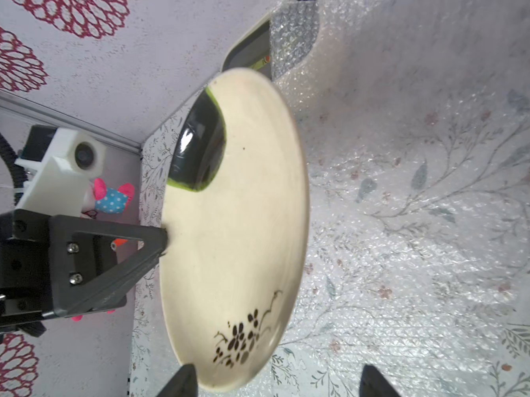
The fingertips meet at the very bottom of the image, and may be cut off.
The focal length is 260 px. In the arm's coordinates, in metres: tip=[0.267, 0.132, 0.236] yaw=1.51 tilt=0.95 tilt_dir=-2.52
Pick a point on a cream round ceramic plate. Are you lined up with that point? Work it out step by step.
Cream round ceramic plate: pixel (235, 202)
Going straight down, the gripper lands at: (433, 327)
Offset right in the picture ≈ -0.052 m
Offset up in the picture ≈ 0.079 m
Picture right, in the arm's axes = (cos(yaw), sin(yaw)) = (cos(1.51), sin(1.51)) = (0.061, 0.998)
Picture up, in the arm's axes = (-sin(yaw), cos(yaw)) = (-0.998, 0.061)
Move = offset right · picture right + offset up · picture up = -0.052 · (0.061, 0.998) + 0.079 · (-0.998, 0.061) = (-0.082, -0.047) m
Target = tip + move = (0.267, 0.132) + (-0.082, -0.047) = (0.185, 0.085) m
Length of the move = √((-0.082)² + (-0.047)²) = 0.095 m
Lined up (within 0.02 m)? 0.095 ≥ 0.02, so no
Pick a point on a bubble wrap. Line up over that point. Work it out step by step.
Bubble wrap: pixel (427, 90)
Going straight down, the gripper lands at: (433, 327)
Offset right in the picture ≈ 0.022 m, after correcting for the viewing angle (in raw pixels, the point is left of the landing spot)
Offset up in the picture ≈ 0.235 m
Picture right, in the arm's axes = (cos(yaw), sin(yaw)) = (cos(1.51), sin(1.51)) = (0.061, 0.998)
Picture up, in the arm's axes = (-sin(yaw), cos(yaw)) = (-0.998, 0.061)
Move = offset right · picture right + offset up · picture up = 0.022 · (0.061, 0.998) + 0.235 · (-0.998, 0.061) = (-0.233, 0.036) m
Target = tip + move = (0.267, 0.132) + (-0.233, 0.036) = (0.034, 0.168) m
Length of the move = √((-0.233)² + 0.036²) = 0.236 m
Already lined up (within 0.02 m)? 0.236 ≥ 0.02, so no
